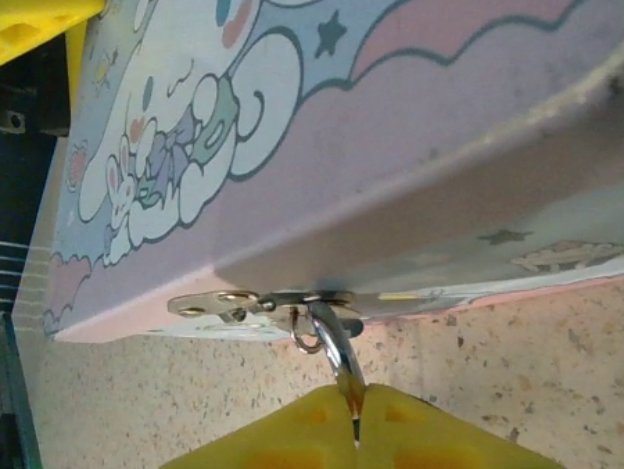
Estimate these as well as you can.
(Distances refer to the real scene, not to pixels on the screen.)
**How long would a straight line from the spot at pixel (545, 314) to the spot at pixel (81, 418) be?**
0.338 m.

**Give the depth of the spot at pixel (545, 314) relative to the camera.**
0.114 m.

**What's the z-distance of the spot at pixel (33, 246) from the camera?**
0.625 m.

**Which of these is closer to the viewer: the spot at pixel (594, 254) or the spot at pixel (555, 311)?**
The spot at pixel (594, 254).

